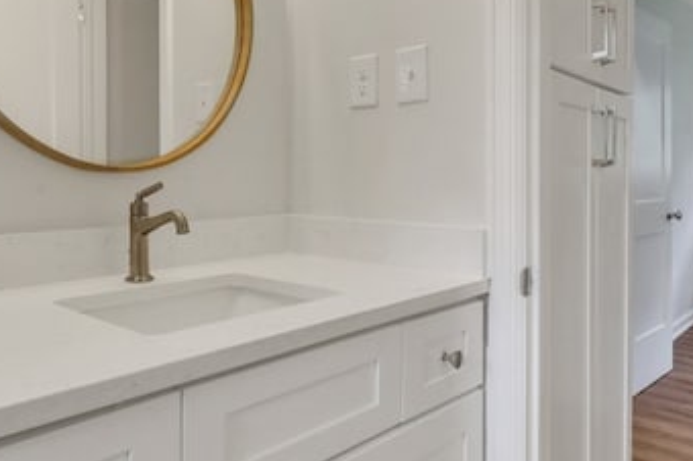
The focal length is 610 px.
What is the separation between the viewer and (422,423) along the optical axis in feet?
3.75

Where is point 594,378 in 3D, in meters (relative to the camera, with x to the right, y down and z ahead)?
(0.61, 0.37, 1.74)

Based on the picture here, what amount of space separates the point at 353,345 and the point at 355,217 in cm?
58

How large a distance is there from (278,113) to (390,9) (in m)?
0.39

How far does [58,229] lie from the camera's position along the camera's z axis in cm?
112

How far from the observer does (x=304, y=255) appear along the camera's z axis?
1570 mm

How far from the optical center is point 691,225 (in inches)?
198

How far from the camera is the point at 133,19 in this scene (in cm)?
125

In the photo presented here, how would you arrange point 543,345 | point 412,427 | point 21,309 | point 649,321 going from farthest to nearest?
point 649,321
point 543,345
point 412,427
point 21,309

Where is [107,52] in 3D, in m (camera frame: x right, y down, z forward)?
(-0.51, -0.38, 1.20)

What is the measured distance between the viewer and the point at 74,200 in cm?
115

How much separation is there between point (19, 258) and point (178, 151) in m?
0.43

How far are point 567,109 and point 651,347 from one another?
2.38 metres

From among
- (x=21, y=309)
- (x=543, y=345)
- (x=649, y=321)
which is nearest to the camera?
(x=21, y=309)

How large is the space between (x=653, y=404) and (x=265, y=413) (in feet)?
9.36

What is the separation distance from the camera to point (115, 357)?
27.1 inches

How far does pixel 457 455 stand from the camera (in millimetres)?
1256

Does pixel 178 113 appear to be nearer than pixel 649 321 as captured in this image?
Yes

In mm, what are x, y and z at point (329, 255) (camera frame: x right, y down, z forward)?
(-53, 61, 1552)

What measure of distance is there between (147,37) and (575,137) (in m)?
1.03

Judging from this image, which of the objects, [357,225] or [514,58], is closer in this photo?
[514,58]

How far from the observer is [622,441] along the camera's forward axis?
80.1 inches

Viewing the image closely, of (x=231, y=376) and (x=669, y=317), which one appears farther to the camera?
(x=669, y=317)
